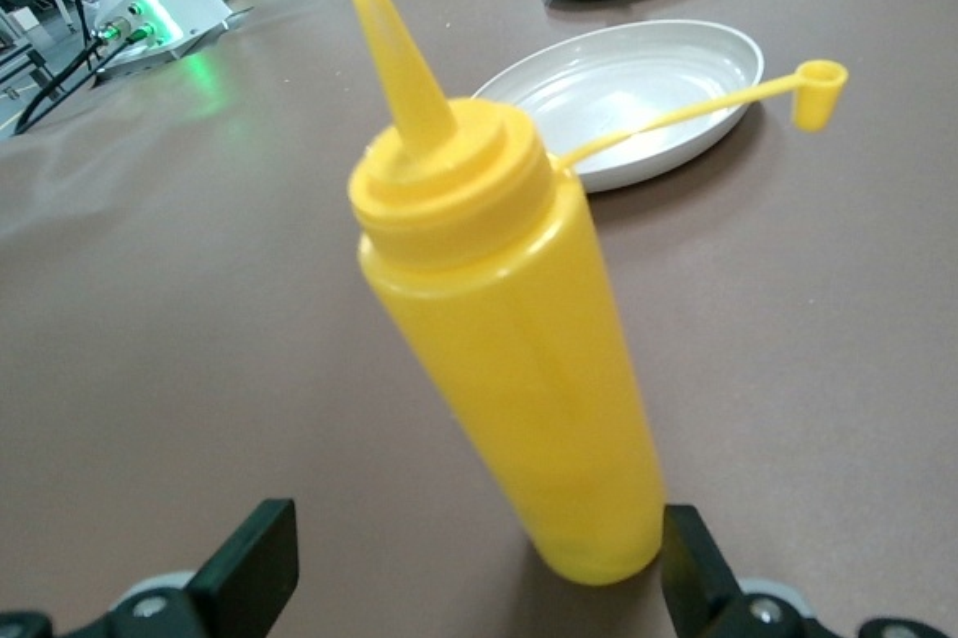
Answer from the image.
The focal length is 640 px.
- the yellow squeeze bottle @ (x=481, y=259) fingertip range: 8.6 cm
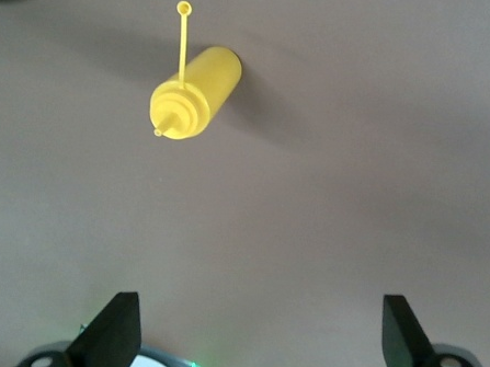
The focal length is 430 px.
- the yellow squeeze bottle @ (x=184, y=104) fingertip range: 18.9 cm
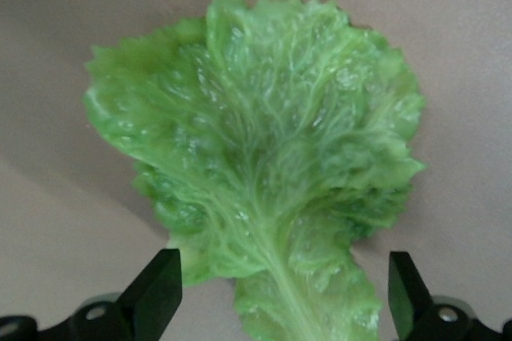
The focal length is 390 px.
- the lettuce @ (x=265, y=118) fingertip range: 6.8 cm
